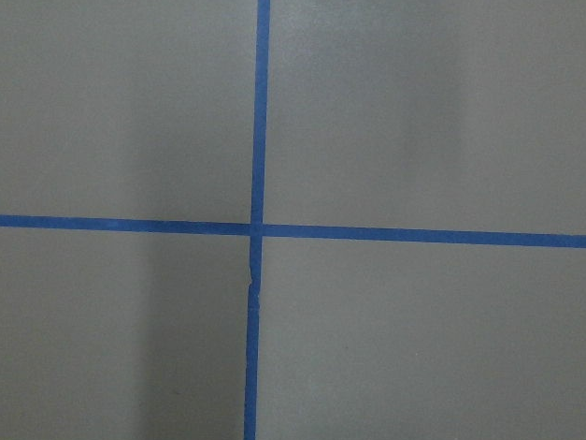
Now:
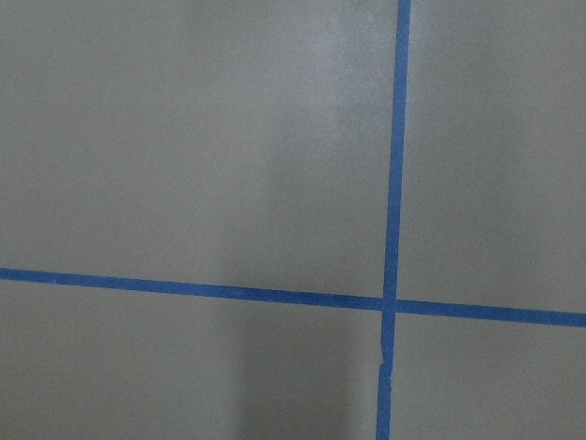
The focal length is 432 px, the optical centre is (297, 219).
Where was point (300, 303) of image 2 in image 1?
[173, 232]
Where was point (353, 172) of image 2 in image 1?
[220, 102]
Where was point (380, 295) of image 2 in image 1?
[248, 221]
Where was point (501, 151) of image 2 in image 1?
[360, 79]
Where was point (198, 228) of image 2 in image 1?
[68, 161]
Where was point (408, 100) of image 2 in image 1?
[273, 27]
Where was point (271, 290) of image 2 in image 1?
[144, 220]
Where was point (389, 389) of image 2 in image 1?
[257, 306]
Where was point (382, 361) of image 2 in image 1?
[251, 281]
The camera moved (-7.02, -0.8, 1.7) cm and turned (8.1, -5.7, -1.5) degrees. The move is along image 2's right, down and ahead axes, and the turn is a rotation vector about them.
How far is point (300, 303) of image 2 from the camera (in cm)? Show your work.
In image 1: (173, 232)
Lens distortion: small
Without the rotation = (173, 232) rotated by (-8.1, 5.7, 1.5) degrees = (216, 290)
Shift in x = 216 − 300 = -84 px
Pixels from centre = 216 − 297 = -81 px
Depth = (focal length × move right − pixels from centre × move ahead) ÷ shift = (432 × (-7.02) − (-81) × 1.7) ÷ (-84) = (-3032.64 − (-137.7)) ÷ (-84) = -2894.94 ÷ (-84) = 34.5 cm
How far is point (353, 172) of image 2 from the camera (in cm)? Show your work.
In image 1: (220, 102)
Lens distortion: small
Without the rotation = (220, 102) rotated by (-8.1, 5.7, 1.5) degrees = (267, 165)
Shift in x = 267 − 353 = -86 px
Pixels from centre = 267 − 297 = -30 px
Depth = (focal length × move right − pixels from centre × move ahead) ÷ shift = (432 × (-7.02) − (-30) × 1.7) ÷ (-86) = (-3032.64 − (-51)) ÷ (-86) = -2981.64 ÷ (-86) = 34.7 cm
